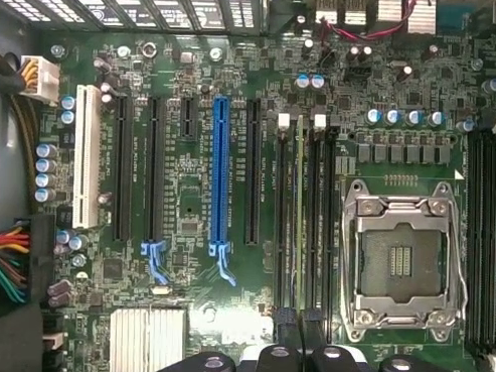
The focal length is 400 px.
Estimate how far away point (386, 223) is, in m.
0.250
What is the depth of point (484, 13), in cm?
24.8
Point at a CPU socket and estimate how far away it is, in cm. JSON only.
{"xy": [402, 279], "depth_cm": 25.5}
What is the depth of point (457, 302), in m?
0.255
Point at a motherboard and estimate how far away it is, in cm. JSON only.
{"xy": [234, 180], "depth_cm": 25.5}
